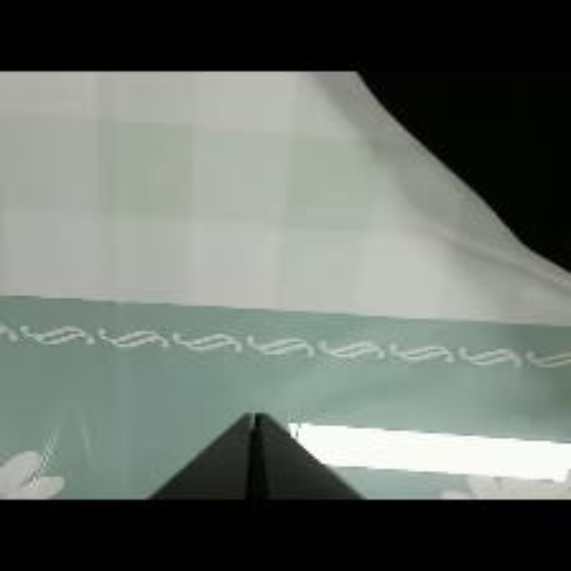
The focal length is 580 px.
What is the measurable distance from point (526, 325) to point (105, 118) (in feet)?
0.744

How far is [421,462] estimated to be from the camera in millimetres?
333

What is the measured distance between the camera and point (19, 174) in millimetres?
254

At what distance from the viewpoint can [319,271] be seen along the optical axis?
281 millimetres

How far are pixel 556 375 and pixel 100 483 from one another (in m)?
0.255

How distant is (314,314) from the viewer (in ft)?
0.953

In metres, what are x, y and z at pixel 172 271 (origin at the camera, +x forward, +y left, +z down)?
(0.276, 0.036, -0.022)

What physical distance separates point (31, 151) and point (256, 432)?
16.0 centimetres

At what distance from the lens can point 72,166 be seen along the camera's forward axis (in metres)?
0.254

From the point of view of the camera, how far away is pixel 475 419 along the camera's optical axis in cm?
32.2

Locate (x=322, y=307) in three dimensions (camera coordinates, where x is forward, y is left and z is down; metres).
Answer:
(0.289, -0.037, -0.005)

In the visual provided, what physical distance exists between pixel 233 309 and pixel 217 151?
76 mm

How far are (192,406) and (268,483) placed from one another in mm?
158

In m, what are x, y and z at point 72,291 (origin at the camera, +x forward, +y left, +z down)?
(0.278, 0.083, -0.012)

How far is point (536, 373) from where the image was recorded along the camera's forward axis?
1.024 ft

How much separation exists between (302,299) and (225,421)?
8.0 centimetres

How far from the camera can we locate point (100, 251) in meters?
0.271

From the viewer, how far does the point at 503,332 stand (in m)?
0.301
